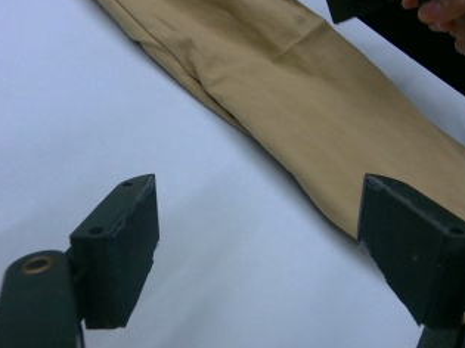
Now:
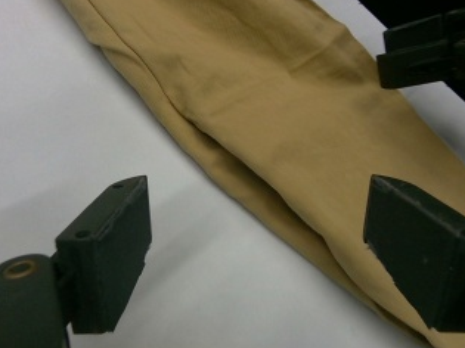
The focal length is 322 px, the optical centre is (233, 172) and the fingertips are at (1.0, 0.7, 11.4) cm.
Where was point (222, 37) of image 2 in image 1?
[222, 31]
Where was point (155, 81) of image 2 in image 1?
[177, 62]
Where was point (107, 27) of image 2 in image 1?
[137, 25]
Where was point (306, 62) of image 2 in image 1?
[291, 48]
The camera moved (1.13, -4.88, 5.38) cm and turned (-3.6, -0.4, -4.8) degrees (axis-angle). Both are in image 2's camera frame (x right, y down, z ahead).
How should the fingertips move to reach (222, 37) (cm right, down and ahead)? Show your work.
Same point in image 1: (222, 31)
Lens distortion: small
With the camera's turn undone = (222, 31) rotated by (3.6, 0.4, 4.8) degrees = (237, 6)
Parallax in y = 6 − 37 = -31 px
Pixels from centre = 6 − 172 = -166 px
Depth = (focal length × move down − pixels from centre × move ahead) ÷ parallax = (322 × (-4.88) − (-166) × 5.38) ÷ (-31) = (-1571.36 − (-893.08)) ÷ (-31) = -678.28 ÷ (-31) = 21.9 cm
Right of the camera = (x − centre x) × depth ÷ focal length = (222 − 233) × 21.9 ÷ 322 = -0.7 cm
Down from the camera = (y − centre y) × depth ÷ focal length = (37 − 172) × 21.9 ÷ 322 = -9.2 cm
From the fingertips = (right, down, depth) − fingertips = (-0.7, -9.2, 21.9) − (1.0, 0.7, 11.4) = (-1.7, -9.9, 10.5) cm
Between the fingers? no
